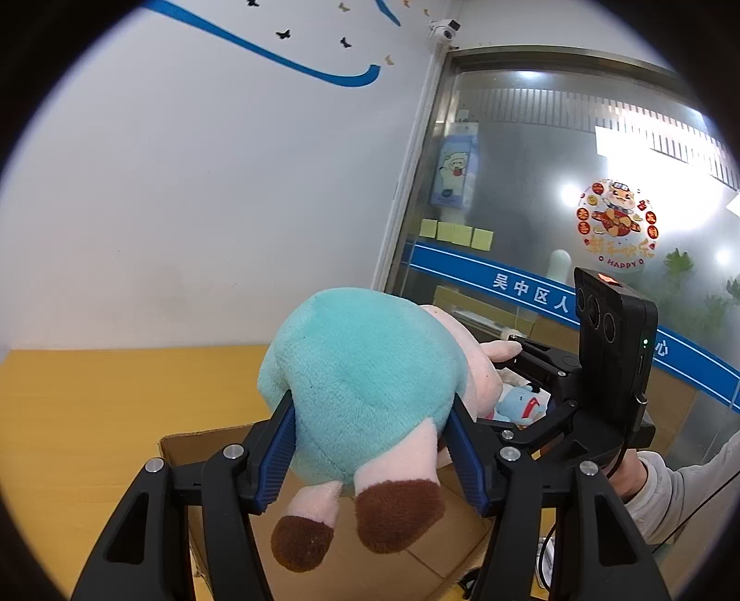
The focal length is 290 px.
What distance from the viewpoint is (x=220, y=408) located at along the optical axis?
0.491 metres

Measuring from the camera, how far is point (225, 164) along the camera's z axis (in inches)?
22.47

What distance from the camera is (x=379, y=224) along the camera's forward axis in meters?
1.025

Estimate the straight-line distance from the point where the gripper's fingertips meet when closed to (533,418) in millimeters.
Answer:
658

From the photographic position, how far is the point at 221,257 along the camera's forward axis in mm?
668

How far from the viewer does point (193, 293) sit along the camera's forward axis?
643 mm

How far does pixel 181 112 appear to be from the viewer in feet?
1.386

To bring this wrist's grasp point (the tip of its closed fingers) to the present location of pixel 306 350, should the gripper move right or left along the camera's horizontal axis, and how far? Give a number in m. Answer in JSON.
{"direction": "left", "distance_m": 0.025}

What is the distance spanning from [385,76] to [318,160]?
0.455 meters

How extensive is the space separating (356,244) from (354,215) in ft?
0.355

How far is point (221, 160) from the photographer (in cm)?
55.8

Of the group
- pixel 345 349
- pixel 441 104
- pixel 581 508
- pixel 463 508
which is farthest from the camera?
pixel 441 104

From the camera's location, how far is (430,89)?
900 millimetres

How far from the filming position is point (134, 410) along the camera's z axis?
1.219 feet

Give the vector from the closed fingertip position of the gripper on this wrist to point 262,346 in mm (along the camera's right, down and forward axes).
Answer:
(-334, 50, 696)

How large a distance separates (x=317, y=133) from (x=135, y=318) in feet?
2.372

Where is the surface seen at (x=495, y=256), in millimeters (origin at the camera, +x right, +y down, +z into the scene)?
(431, -217, 904)

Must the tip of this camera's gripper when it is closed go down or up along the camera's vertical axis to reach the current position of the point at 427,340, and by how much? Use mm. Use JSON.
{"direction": "up", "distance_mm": 26}

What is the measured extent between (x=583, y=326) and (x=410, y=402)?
0.462ft

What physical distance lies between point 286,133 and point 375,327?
0.779 meters

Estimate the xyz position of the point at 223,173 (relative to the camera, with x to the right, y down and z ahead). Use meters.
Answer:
(-0.373, -0.369, 0.578)

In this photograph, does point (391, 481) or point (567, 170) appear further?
point (567, 170)

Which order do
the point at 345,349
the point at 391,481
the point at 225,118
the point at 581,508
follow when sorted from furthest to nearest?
the point at 225,118 → the point at 345,349 → the point at 391,481 → the point at 581,508

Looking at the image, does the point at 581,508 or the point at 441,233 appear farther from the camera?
the point at 441,233

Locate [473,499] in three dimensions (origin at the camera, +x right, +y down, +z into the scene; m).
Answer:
(0.030, 0.053, 0.067)

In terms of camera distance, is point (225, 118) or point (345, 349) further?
point (225, 118)

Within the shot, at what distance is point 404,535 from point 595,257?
0.929 m
